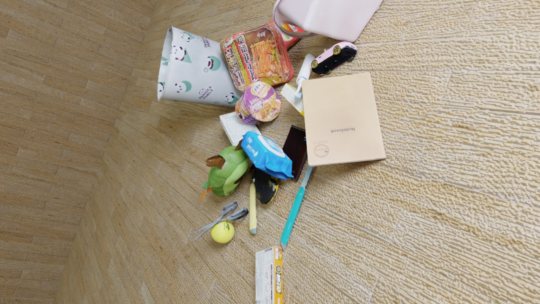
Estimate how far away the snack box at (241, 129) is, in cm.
113.9
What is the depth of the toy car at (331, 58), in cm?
89.6
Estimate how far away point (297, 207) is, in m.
0.88
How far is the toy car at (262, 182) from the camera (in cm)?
99.5
